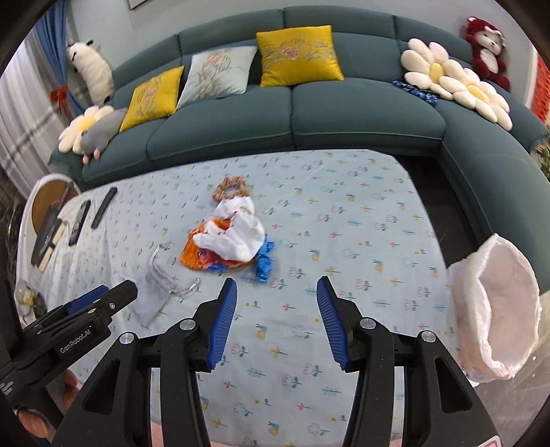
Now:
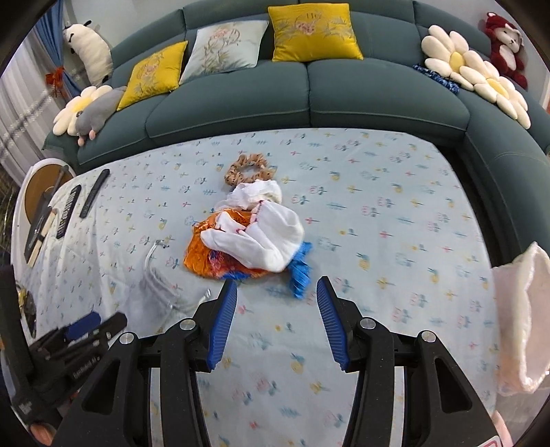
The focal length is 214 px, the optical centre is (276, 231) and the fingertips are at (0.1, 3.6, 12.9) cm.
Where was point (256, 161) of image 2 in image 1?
[237, 182]
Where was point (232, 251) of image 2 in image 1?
[215, 248]
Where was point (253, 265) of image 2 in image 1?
[229, 258]
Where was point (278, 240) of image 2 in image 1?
[247, 239]
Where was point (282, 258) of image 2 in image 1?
[249, 252]
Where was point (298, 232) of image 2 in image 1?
[260, 233]
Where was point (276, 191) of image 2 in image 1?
[249, 204]
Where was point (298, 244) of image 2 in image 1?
[261, 242]
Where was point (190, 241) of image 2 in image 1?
[185, 244]
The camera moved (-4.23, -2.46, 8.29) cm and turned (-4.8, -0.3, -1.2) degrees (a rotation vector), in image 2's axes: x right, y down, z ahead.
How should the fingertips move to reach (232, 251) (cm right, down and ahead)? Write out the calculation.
In image 1: (215, 248)
Lens distortion: small
Without the rotation = (215, 248) rotated by (4.8, 0.3, 1.2) degrees = (216, 229)
Parallax in y = 229 - 251 = -22 px
Pixels from centre = 229 - 231 = -2 px
Depth = (focal length · move down - pixels from centre · move ahead) / parallax = (214 · (-2.46) - (-2) · 8.29) / (-22) = (-526.44 - (-16.58)) / (-22) = -509.86 / (-22) = 23.2 cm
Right of the camera = (x - centre x) · depth / focal length = (232 - 276) · 23.2 / 214 = -4.8 cm
Down from the camera = (y - centre y) · depth / focal length = (251 - 231) · 23.2 / 214 = 2.2 cm
From the fingertips = (right, down, depth) - fingertips = (-4.8, 2.2, 23.2) - (0.1, 3.6, 12.9) = (-4.9, -1.4, 10.3) cm
Between the fingers? no
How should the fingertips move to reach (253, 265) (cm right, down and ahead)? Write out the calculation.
In image 1: (229, 258)
Lens distortion: small
Without the rotation = (229, 258) rotated by (4.8, 0.3, 1.2) degrees = (230, 239)
Parallax in y = 239 - 265 = -26 px
Pixels from centre = 239 - 231 = 8 px
Depth = (focal length · move down - pixels from centre · move ahead) / parallax = (214 · (-2.46) - 8 · 8.29) / (-26) = (-526.44 - 66.32) / (-26) = -592.76 / (-26) = 22.8 cm
Right of the camera = (x - centre x) · depth / focal length = (253 - 276) · 22.8 / 214 = -2.5 cm
Down from the camera = (y - centre y) · depth / focal length = (265 - 231) · 22.8 / 214 = 3.6 cm
From the fingertips = (right, down, depth) - fingertips = (-2.5, 3.6, 22.8) - (0.1, 3.6, 12.9) = (-2.6, 0.0, 9.9) cm
Between the fingers? no
